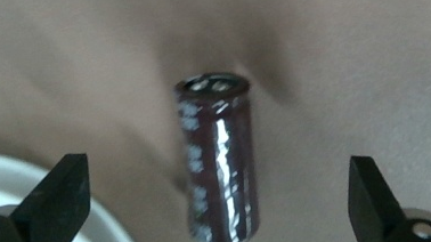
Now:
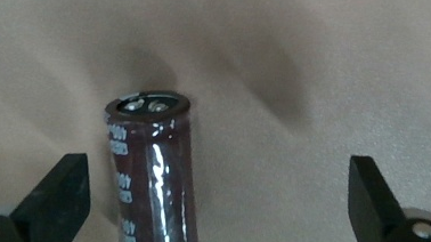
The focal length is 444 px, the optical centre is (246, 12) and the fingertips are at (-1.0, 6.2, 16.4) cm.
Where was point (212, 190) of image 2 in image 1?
[269, 161]
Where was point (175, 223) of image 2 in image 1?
[238, 191]
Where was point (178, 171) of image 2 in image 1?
[240, 145]
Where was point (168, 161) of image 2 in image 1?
[231, 136]
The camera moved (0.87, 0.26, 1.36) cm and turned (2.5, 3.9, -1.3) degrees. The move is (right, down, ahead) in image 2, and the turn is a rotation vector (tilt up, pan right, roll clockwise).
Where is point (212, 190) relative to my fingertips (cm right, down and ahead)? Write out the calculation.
In image 1: (269, 161)
Lens distortion: small
With the camera's turn undone = (269, 161) rotated by (-2.5, -3.9, 1.3) degrees = (235, 183)
Parallax in x = 235 − 212 = 23 px
Pixels from centre = 235 − 246 = -11 px
Depth = (focal length × move right − pixels from centre × move ahead) / parallax = (444 × 0.87 − (-11) × 1.36) / 23 = (386.28 − (-14.96)) / 23 = 401.24 / 23 = 17.4 cm
Right of the camera = (x − centre x) × depth / focal length = (212 − 246) × 17.4 / 444 = -1.3 cm
Down from the camera = (y − centre y) × depth / focal length = (190 − 12) × 17.4 / 444 = 7.0 cm
From the fingertips = (right, down, depth) − fingertips = (-1.3, 7.0, 17.4) − (-1.0, 6.2, 16.4) = (-0.3, 0.8, 1.0) cm
Is that point where the fingertips would close? maybe
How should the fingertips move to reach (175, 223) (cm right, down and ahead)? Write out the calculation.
In image 1: (238, 191)
Lens distortion: small
With the camera's turn undone = (238, 191) rotated by (-2.5, -3.9, 1.3) degrees = (203, 214)
Parallax in x = 203 − 175 = 28 px
Pixels from centre = 203 − 246 = -43 px
Depth = (focal length × move right − pixels from centre × move ahead) / parallax = (444 × 0.87 − (-43) × 1.36) / 28 = (386.28 − (-58.48)) / 28 = 444.76 / 28 = 15.9 cm
Right of the camera = (x − centre x) × depth / focal length = (175 − 246) × 15.9 / 444 = -2.5 cm
Down from the camera = (y − centre y) × depth / focal length = (223 − 12) × 15.9 / 444 = 7.6 cm
From the fingertips = (right, down, depth) − fingertips = (-2.5, 7.6, 15.9) − (-1.0, 6.2, 16.4) = (-1.5, 1.4, -0.5) cm
Is that point where the fingertips would close? maybe
